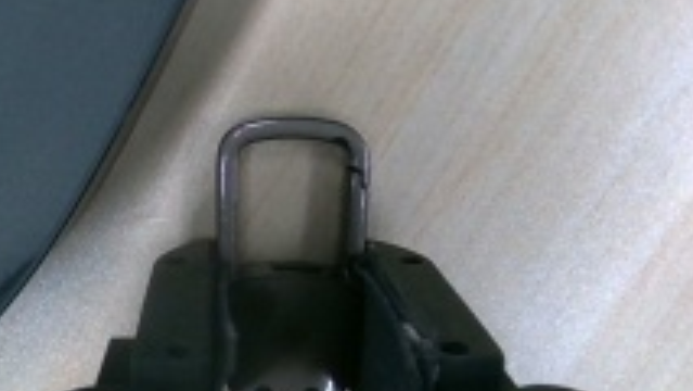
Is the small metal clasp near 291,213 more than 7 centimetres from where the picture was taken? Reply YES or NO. YES
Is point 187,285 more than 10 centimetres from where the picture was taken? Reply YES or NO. NO
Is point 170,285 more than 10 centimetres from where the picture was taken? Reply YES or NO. NO
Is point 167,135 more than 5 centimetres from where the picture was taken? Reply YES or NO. YES
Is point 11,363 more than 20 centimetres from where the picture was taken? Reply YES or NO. NO
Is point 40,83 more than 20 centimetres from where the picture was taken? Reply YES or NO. NO
